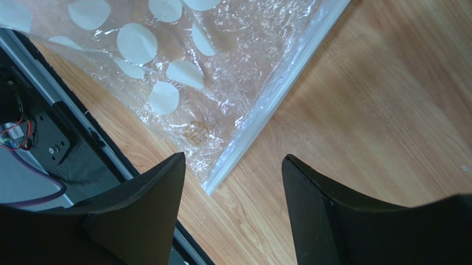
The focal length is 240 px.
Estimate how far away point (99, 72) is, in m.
0.24
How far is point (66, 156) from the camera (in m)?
0.31
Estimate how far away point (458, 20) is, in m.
0.12
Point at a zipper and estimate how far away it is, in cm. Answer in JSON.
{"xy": [277, 94], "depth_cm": 17.7}
